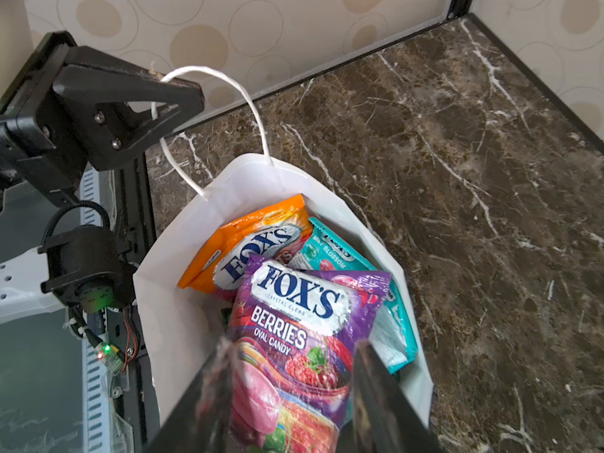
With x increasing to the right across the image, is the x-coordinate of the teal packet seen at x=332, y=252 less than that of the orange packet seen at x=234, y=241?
no

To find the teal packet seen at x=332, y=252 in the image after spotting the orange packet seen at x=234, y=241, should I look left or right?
right

